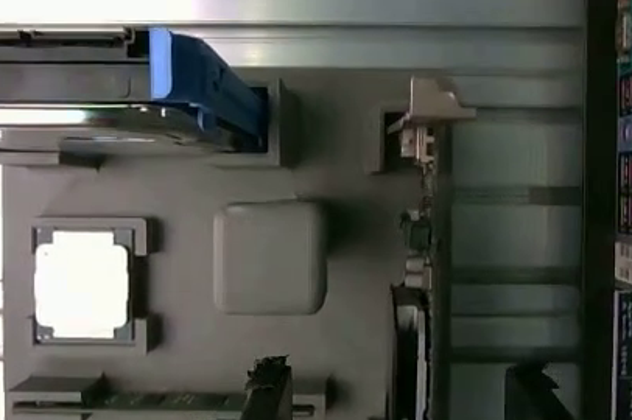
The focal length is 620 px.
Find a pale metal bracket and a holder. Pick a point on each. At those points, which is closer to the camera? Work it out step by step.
Pale metal bracket: pixel (427, 117), depth ≈ 17.8 cm
Holder: pixel (335, 170), depth ≈ 29.9 cm
Comparison: 17.8 < 29.9
Closer to the camera: pale metal bracket
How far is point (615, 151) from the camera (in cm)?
28.6
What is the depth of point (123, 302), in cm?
28.3
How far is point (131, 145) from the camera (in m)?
0.247
